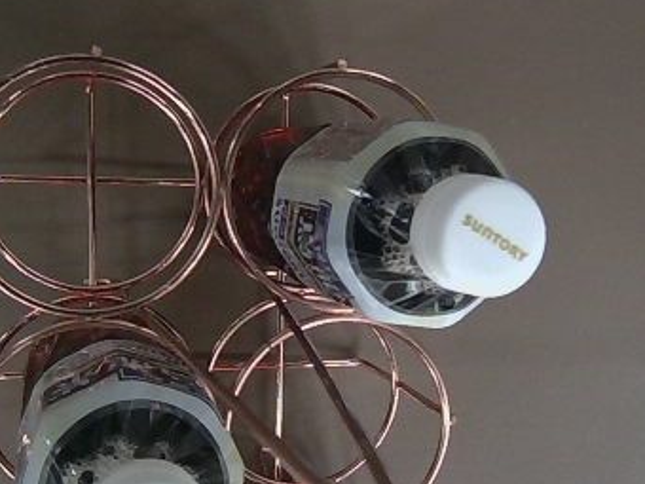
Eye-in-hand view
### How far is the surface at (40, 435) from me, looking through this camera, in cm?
26.0 cm

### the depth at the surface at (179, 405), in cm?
26.1 cm

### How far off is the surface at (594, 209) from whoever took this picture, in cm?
45.6 cm

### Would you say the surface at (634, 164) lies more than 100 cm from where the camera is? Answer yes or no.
No

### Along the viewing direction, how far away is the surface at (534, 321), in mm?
455 mm

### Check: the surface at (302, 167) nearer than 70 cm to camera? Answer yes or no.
Yes

